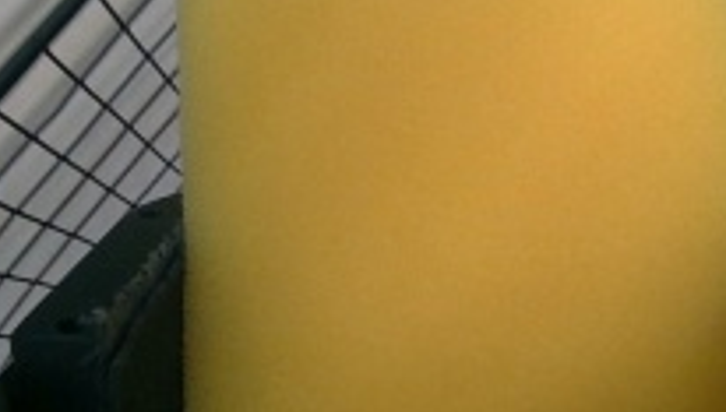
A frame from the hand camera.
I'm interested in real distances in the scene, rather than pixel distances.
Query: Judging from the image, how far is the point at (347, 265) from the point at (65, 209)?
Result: I'd say 13.6 cm.
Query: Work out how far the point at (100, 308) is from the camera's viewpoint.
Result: Estimated at 7.0 cm.
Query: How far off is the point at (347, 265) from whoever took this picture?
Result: 8.1 cm, roughly.
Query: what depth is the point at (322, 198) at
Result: It's roughly 8.2 cm from the lens.
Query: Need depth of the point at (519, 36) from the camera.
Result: Maybe 8.4 cm.
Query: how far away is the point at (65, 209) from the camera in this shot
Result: Roughly 19.6 cm.
